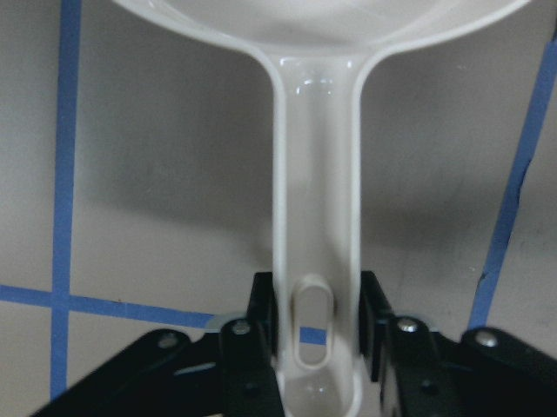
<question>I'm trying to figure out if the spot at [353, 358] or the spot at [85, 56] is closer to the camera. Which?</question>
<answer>The spot at [353, 358]</answer>
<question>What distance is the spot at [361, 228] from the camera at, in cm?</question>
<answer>22 cm</answer>
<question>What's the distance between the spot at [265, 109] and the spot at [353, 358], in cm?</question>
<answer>13 cm</answer>
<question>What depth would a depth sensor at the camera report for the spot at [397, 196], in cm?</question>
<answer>22 cm</answer>
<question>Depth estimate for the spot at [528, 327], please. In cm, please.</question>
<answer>23 cm</answer>
